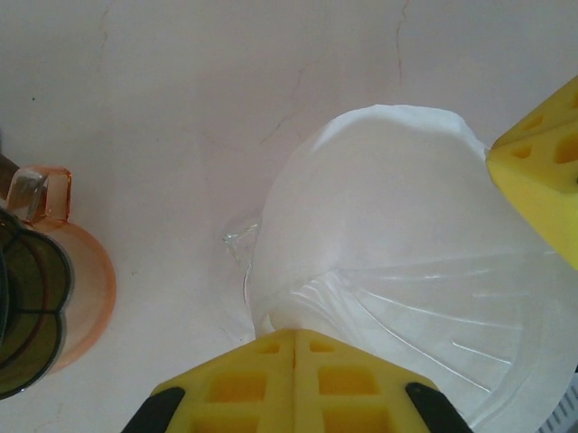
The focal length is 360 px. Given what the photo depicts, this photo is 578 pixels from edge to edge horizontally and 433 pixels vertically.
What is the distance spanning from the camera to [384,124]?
0.11 meters

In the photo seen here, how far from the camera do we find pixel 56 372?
0.777 ft

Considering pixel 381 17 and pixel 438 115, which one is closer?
pixel 438 115

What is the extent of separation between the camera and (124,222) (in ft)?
0.86

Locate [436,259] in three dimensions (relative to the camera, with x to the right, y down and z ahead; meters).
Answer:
(0.058, 0.017, 0.140)

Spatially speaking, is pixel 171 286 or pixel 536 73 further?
pixel 536 73

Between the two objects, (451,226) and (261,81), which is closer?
(451,226)

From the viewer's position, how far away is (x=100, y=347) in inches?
9.67

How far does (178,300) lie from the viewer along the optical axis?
0.867ft

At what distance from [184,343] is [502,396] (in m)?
0.20

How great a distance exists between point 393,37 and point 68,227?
342 millimetres

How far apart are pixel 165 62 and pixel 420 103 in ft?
0.79

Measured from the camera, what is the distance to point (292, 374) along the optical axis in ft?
0.22

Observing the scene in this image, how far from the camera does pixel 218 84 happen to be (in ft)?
0.99

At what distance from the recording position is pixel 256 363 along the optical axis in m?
0.07

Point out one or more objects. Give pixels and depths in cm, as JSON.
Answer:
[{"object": "white paper coffee filter", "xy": [388, 189], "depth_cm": 12.9}, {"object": "dark lid", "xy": [36, 299], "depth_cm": 16.3}]

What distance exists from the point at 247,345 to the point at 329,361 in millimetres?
20

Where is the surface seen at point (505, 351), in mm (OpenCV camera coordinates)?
(84, 52, 136)
